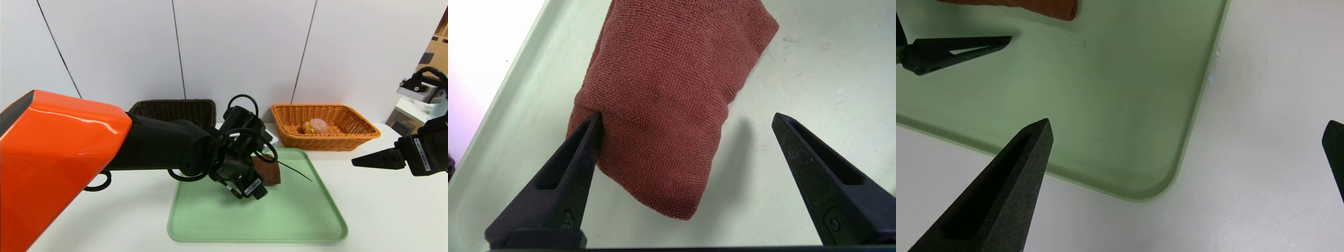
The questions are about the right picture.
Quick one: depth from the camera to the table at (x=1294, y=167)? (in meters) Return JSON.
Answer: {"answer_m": 0.273}
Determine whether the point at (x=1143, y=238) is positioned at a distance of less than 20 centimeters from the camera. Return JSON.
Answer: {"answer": false}
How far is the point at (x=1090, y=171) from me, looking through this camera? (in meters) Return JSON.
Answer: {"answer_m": 0.309}
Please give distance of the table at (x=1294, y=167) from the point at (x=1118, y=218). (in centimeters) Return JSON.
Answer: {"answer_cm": 15.2}
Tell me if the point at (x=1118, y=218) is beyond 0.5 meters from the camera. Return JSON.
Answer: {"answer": false}
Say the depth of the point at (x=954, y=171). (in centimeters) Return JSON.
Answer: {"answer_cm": 33.7}
